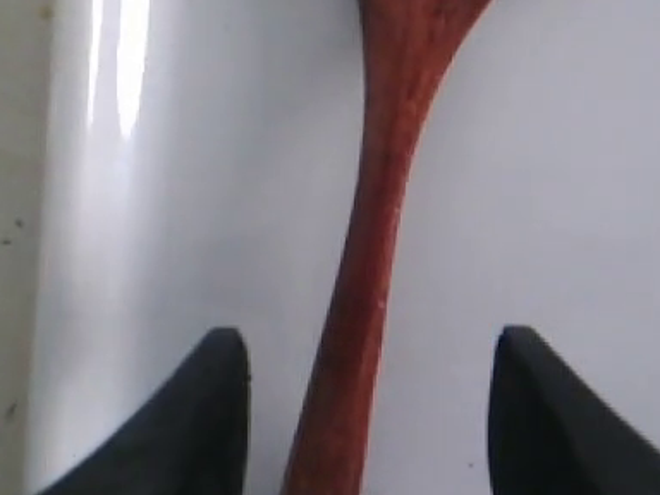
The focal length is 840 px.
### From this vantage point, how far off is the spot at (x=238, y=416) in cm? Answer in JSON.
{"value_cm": 11.2}

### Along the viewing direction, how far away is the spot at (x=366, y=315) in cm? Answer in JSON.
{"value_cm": 15.2}

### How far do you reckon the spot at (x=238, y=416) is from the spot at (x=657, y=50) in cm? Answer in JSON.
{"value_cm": 9.7}

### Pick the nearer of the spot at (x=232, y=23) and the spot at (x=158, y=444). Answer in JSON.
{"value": "spot at (x=158, y=444)"}

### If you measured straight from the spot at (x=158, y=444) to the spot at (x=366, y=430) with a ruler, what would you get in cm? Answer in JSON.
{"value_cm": 7.7}

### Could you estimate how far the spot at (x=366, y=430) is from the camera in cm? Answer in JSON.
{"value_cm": 16.1}

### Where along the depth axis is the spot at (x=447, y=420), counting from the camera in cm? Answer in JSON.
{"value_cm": 16.4}

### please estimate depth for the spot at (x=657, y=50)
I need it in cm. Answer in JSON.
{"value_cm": 14.7}

